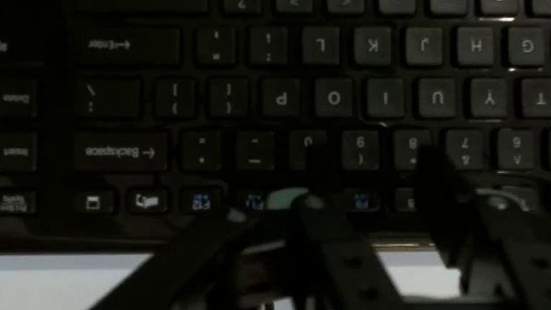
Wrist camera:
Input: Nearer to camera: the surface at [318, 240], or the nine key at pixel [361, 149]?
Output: surface at [318, 240]
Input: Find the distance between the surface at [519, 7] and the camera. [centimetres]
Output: 19.3
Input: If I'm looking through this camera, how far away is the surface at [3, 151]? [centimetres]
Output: 18.7
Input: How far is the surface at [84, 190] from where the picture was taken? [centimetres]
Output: 18.8
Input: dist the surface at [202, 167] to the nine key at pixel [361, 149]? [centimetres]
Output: 5.7
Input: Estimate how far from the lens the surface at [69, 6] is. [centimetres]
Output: 18.7
